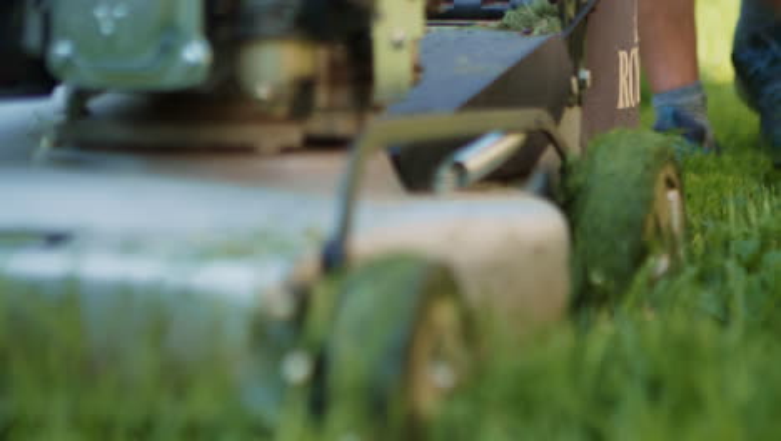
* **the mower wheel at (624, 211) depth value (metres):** 2.19
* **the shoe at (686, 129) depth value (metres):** 3.49
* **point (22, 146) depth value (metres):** 2.14
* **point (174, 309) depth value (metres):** 1.82
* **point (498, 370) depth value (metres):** 1.83
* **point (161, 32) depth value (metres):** 1.99
